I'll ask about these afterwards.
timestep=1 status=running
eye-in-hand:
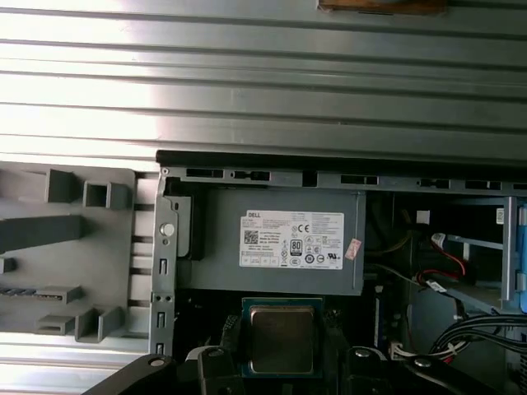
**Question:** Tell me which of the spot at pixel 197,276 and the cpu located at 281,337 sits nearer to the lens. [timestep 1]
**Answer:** The cpu located at 281,337.

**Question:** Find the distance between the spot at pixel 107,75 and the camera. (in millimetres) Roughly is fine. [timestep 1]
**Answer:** 408 millimeters.

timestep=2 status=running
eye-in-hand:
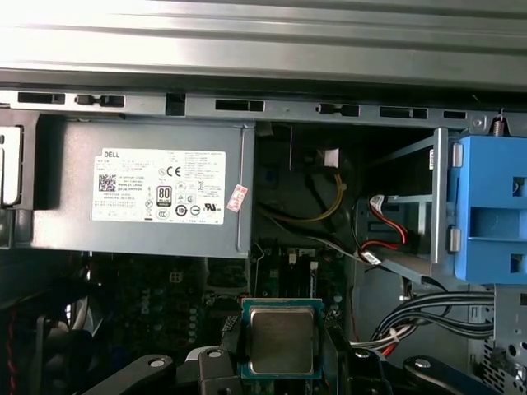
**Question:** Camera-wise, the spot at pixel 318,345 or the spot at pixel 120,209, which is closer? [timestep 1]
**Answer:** The spot at pixel 318,345.

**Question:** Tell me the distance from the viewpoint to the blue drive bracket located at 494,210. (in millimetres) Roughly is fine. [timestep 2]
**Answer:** 182 millimeters.

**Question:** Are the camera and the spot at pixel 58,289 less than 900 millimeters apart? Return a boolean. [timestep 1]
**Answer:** True

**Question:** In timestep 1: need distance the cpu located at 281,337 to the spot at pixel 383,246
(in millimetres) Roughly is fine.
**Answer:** 281 millimeters.

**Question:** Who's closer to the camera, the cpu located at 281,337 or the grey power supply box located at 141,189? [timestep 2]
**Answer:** The cpu.

